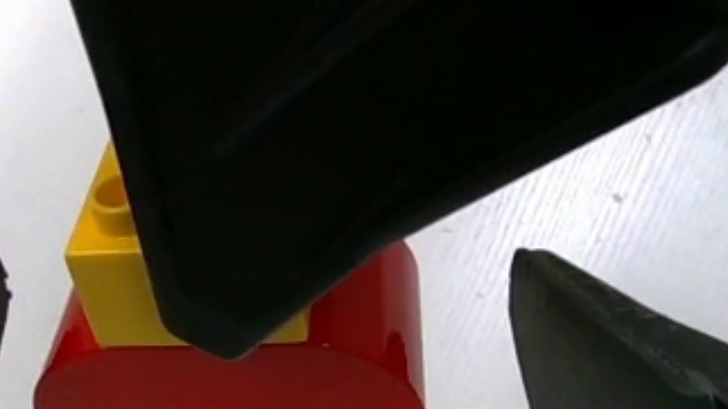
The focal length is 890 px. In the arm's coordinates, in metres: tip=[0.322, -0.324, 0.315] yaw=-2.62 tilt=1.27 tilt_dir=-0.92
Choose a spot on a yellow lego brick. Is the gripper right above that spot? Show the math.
Yellow lego brick: at (105, 263)
Spot straight below the gripper: (250, 269)
Gap right in the picture ≈ -0.005 m
Gap up in the picture ≈ -0.007 m
Picture right, in the arm's axes = (cos(yaw), sin(yaw)) = (cos(-2.62), sin(-2.62)) = (-0.867, -0.498)
Picture up, in the arm's axes = (-sin(yaw), cos(yaw)) = (0.498, -0.867)
Move = gap right · picture right + gap up · picture up = -0.005 · (-0.867, -0.498) + (-0.007) · (0.498, -0.867) = (0.001, 0.009) m
Goal = tip + move = (0.322, -0.324) + (0.001, 0.009) = (0.323, -0.315) m
Length of the move = √(0.001² + 0.009²) = 0.009 m
Lined up (within 0.02 m)? 0.009 < 0.02, so yes
